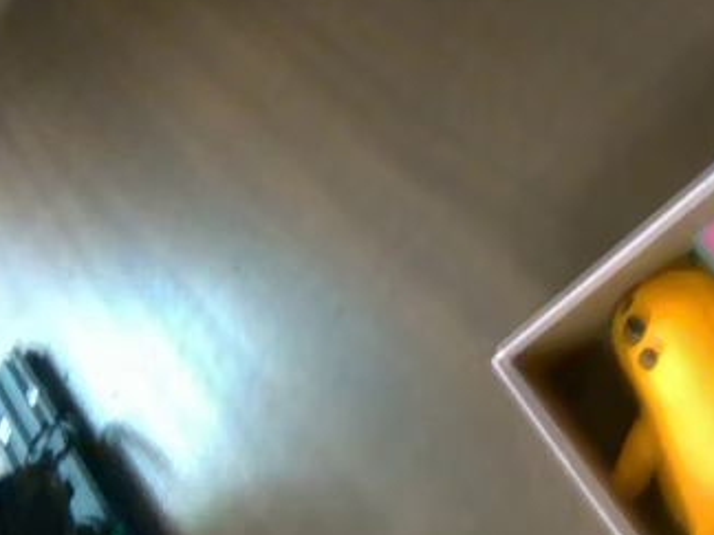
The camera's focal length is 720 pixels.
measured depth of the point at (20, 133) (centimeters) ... 72.0
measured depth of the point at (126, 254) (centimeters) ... 61.0
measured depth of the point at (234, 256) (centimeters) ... 55.2
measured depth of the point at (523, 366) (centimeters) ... 33.7
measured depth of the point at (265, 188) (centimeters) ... 55.3
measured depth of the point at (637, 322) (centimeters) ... 33.1
